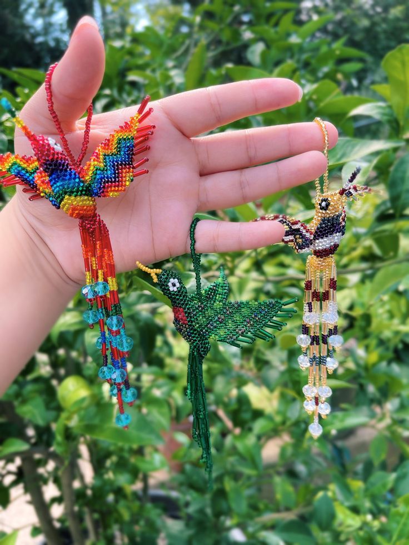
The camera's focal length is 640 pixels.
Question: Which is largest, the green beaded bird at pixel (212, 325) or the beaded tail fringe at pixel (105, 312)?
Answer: The green beaded bird.

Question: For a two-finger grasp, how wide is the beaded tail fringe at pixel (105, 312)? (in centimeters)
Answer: 2.1 cm.

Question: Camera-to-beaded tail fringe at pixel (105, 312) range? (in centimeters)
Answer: 36.2 cm.

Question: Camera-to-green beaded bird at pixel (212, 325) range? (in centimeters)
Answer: 35.4 cm.

